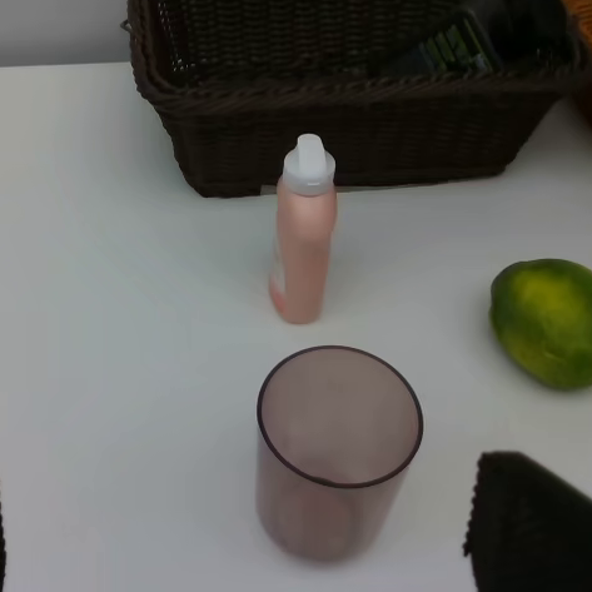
- so is the cup within 0.54 m of the fingertips in a straight line or what?
- yes
- To get the cup onto the pink bottle, is the required image direction down or up?
- up
- Is the pink bottle to the left of the robot's fingers?
- no
